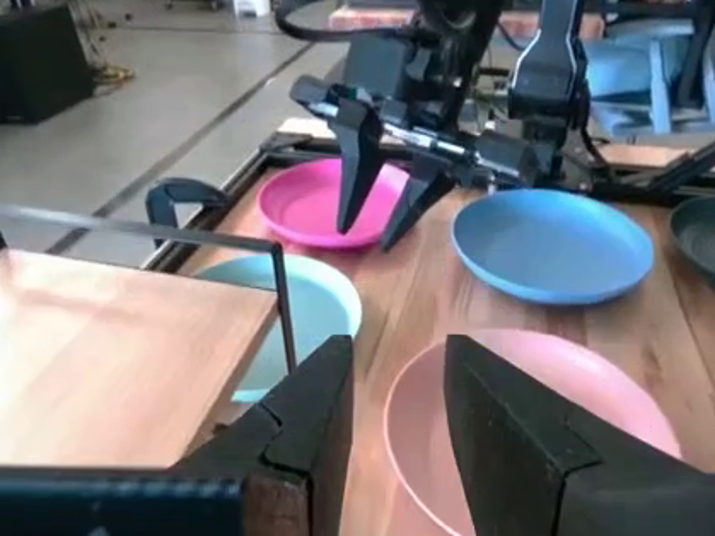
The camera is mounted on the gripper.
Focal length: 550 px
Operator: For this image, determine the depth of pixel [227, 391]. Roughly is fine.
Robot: about 26 centimeters
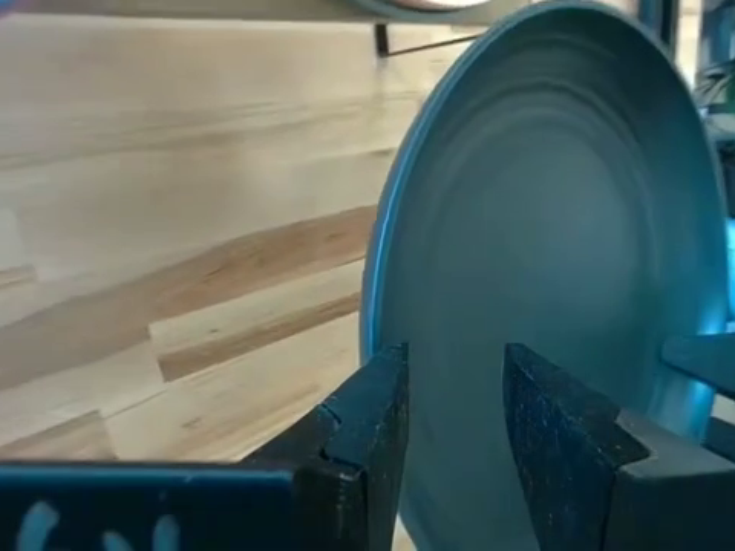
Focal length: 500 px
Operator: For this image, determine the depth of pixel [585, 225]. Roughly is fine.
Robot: about 20 centimeters
